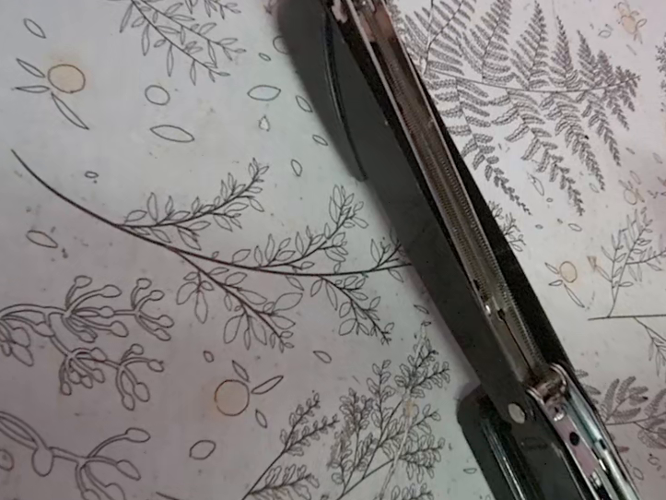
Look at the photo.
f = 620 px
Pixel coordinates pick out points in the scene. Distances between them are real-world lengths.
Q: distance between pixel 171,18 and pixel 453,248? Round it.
4 inches

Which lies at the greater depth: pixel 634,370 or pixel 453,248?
Pixel 634,370

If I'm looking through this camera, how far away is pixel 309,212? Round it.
8 inches

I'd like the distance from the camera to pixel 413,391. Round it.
8 inches

